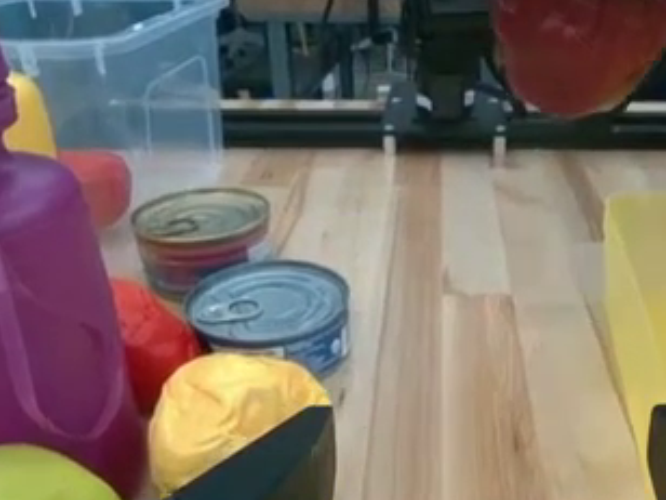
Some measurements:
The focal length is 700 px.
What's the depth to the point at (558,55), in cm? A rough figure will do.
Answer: 36 centimetres.
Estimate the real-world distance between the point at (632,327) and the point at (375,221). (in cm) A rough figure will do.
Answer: 26 centimetres.
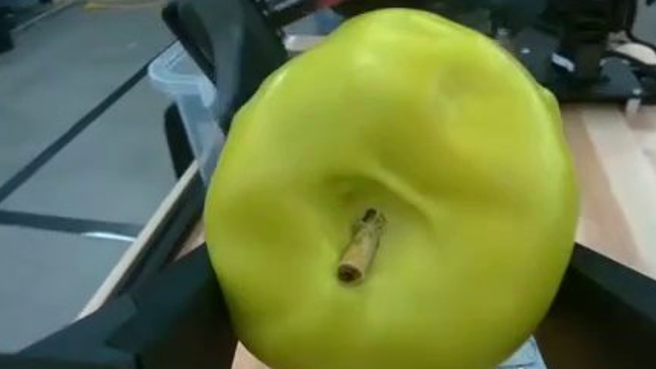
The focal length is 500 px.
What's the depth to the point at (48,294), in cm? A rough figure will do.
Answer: 152 centimetres.
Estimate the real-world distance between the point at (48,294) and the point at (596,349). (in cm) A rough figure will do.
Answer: 171 centimetres.
